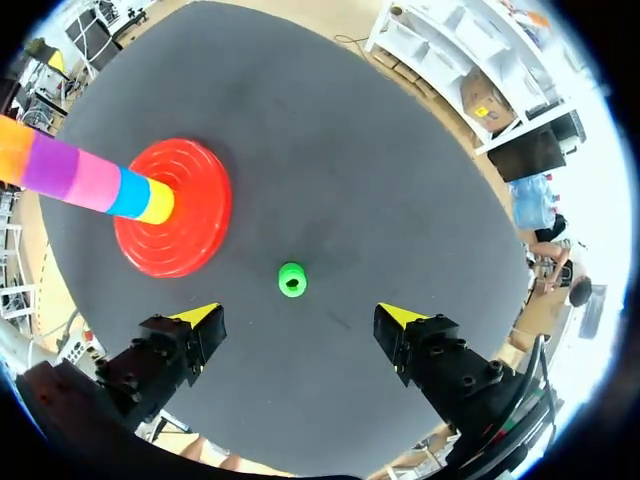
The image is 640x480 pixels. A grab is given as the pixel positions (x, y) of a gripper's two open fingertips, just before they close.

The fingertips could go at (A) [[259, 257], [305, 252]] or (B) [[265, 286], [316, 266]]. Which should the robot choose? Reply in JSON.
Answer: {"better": "B", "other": "slips"}

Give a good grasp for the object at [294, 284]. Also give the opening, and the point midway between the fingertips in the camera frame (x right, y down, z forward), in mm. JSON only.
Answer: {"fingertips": [[269, 279], [314, 274]], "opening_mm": 45, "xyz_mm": [-15, 43, 206]}

